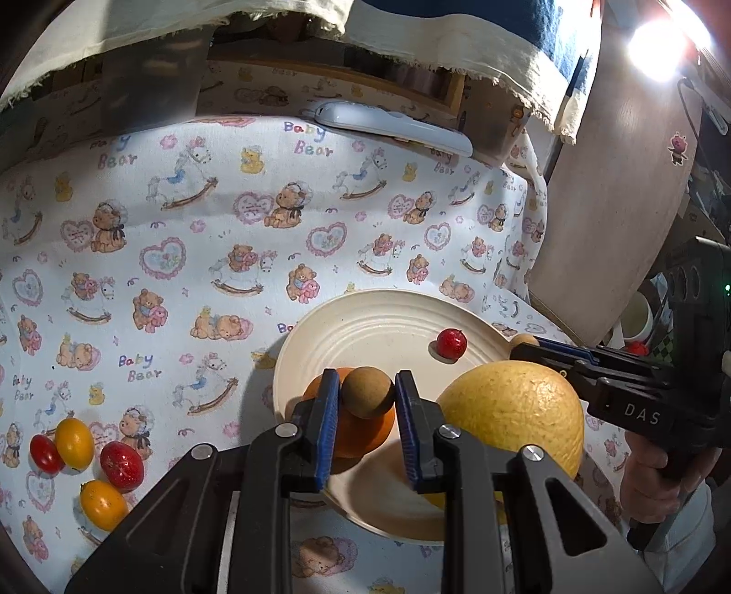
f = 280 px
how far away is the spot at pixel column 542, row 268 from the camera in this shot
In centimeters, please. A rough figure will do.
36

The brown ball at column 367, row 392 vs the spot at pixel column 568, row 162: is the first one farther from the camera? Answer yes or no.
No

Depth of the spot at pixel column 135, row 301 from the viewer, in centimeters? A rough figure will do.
16

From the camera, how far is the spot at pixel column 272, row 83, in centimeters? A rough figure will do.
21

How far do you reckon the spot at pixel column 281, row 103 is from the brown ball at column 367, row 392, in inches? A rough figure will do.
10

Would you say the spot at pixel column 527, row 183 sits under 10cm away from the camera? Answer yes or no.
No

